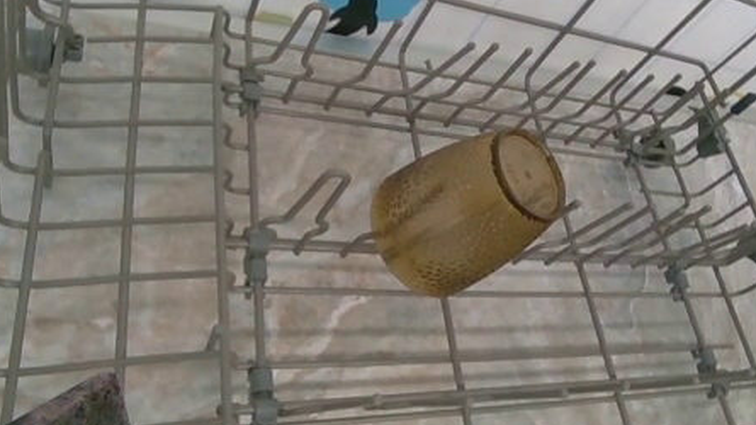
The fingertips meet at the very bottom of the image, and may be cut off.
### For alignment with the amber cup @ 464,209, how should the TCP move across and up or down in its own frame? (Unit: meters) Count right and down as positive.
0.010, 0.080

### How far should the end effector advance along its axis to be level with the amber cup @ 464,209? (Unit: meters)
0.196

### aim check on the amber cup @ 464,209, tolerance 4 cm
no

